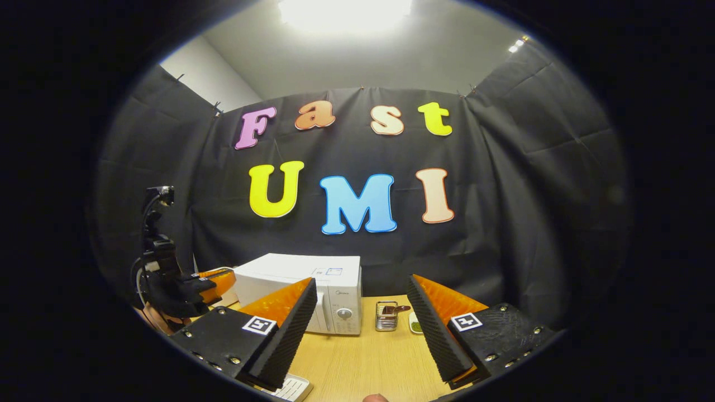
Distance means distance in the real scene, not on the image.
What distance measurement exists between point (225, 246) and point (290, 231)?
0.441 meters

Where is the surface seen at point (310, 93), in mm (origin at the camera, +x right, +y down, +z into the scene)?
(-319, -822, 923)

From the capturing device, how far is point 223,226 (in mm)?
792

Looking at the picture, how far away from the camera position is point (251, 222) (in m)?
0.801

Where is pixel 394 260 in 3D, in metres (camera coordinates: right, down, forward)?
(0.161, 0.292, 0.785)

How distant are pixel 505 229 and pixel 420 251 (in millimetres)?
486

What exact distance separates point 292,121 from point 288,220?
2.080 feet

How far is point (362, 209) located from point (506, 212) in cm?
74.9

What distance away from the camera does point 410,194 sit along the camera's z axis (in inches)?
32.73

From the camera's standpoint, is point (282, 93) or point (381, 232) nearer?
point (381, 232)

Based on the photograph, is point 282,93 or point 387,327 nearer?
point 387,327

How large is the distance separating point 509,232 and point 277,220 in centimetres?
116.5

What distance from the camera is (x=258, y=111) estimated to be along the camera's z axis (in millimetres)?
893

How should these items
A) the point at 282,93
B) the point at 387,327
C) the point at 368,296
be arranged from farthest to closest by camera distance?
1. the point at 282,93
2. the point at 368,296
3. the point at 387,327

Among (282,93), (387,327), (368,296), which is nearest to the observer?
(387,327)

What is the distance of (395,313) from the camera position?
45.3 centimetres

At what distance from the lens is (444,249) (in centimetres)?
78.5

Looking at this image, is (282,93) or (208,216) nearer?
(208,216)

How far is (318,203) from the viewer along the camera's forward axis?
0.820 metres

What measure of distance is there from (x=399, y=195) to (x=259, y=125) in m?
0.952

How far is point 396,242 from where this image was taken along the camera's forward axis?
2.620ft

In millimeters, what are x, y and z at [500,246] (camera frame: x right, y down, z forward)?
(753, 250, 714)

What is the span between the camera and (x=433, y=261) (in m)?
0.778
